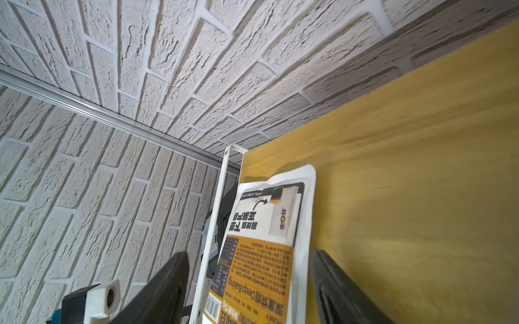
side offset from the fingertips to the white side rail ... Left by 47 mm
wrist cam up-down from the gripper axis to the white side rail ... Down by 83 mm
the white side rail distance to camera ... 156 mm
